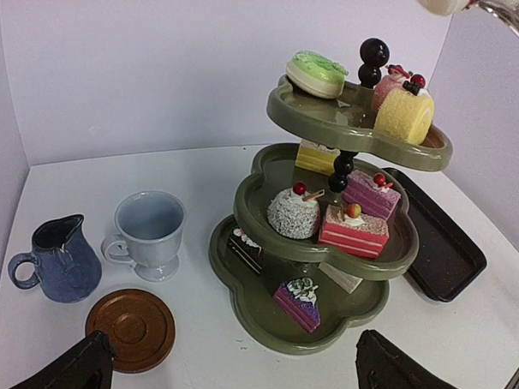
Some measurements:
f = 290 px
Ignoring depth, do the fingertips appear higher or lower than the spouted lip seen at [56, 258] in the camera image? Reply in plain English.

In the camera image, the fingertips appear lower than the spouted lip seen at [56, 258].

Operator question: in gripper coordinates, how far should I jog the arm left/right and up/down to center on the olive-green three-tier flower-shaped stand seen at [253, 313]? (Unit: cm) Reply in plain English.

To line the gripper up with the olive-green three-tier flower-shaped stand seen at [253, 313] in its own frame, it should move 2.2cm right and 18.9cm down.

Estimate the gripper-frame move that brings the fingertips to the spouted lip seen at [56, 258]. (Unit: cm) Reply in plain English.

In the end effector's frame, the offset from the fingertips to the spouted lip seen at [56, 258] is 20.8cm left, 9.5cm down and 16.9cm forward.

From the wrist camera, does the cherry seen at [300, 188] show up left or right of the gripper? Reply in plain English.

To bring the tool in line with the cherry seen at [300, 188], nudge it right.

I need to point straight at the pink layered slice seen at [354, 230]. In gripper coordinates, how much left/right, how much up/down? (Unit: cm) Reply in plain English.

To line the gripper up with the pink layered slice seen at [354, 230] in its own frame, it should move 11.1cm right and 4.9cm down.

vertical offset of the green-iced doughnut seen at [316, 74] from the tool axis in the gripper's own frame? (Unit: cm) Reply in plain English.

The up/down offset of the green-iced doughnut seen at [316, 74] from the tool axis, in the end effector's frame, is 8.8cm up.

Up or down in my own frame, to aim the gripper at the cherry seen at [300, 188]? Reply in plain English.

To aim directly at the cherry seen at [300, 188], the end effector must shift, in its own frame, down.

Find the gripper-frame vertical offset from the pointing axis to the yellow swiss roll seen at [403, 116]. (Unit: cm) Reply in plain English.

The up/down move of the end effector in its own frame that lines it up with the yellow swiss roll seen at [403, 116] is 6.2cm up.

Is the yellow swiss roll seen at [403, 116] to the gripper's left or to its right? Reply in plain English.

Measured against the claw, the yellow swiss roll seen at [403, 116] lies right.

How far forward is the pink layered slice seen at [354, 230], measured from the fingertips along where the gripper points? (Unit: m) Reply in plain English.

The approach-axis offset between the TCP and the pink layered slice seen at [354, 230] is 0.160m.

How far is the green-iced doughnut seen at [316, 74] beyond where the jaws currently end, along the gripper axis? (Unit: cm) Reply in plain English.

The fingertips would draw even with the green-iced doughnut seen at [316, 74] after a forward move of 23.7cm.

